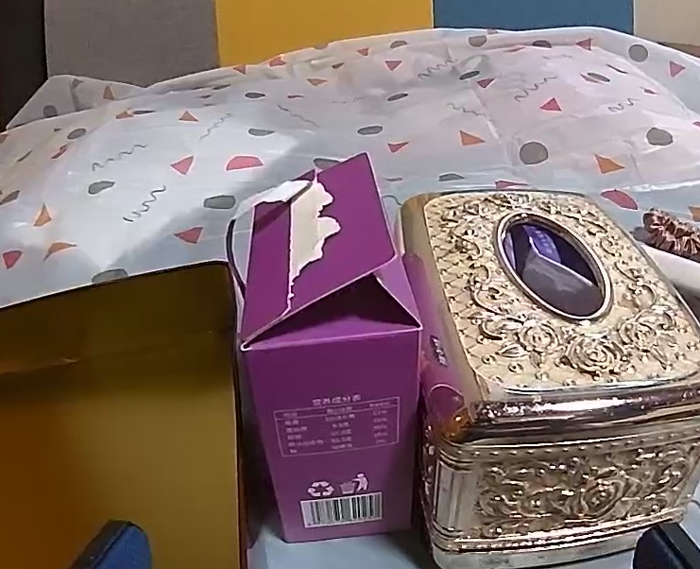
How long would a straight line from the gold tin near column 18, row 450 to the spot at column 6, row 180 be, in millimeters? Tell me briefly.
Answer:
Just about 552 mm.
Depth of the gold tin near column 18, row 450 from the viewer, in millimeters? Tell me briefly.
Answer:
305 mm, roughly.
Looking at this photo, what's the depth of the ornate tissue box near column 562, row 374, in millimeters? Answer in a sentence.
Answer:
I'd say 188 mm.
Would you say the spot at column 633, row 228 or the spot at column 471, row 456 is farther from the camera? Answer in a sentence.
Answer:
I think the spot at column 633, row 228.
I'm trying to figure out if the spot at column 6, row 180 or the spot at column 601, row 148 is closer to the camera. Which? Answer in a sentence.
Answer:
Pretty sure it's the spot at column 601, row 148.
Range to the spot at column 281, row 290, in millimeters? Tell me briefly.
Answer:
192 mm or so.
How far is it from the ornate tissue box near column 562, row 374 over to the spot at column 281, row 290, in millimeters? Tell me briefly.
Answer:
Roughly 100 mm in a straight line.
